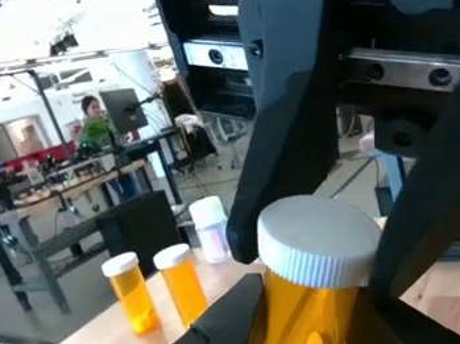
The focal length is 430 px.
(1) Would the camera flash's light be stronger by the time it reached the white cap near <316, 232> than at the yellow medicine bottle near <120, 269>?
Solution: Yes.
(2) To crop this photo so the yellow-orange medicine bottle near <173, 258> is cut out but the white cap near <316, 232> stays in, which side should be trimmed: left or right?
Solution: Left.
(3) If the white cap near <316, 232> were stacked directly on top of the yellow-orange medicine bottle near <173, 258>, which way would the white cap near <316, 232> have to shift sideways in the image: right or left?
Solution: Left.
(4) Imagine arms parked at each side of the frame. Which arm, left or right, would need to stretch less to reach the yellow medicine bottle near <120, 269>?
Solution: Left.
